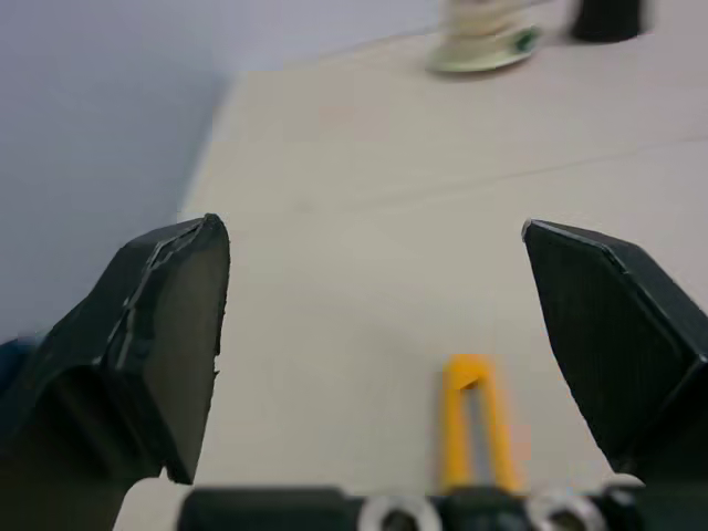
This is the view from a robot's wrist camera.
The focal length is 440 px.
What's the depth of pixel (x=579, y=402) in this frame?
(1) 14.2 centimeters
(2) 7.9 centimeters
2
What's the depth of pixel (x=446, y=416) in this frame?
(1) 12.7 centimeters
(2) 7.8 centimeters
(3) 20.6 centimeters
3
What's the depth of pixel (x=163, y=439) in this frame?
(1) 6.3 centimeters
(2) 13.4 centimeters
1
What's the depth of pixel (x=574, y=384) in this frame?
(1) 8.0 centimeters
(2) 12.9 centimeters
1
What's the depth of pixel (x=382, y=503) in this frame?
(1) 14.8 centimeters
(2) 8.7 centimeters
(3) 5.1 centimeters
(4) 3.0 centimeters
3
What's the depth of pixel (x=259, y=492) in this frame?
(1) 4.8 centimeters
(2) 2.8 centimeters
1
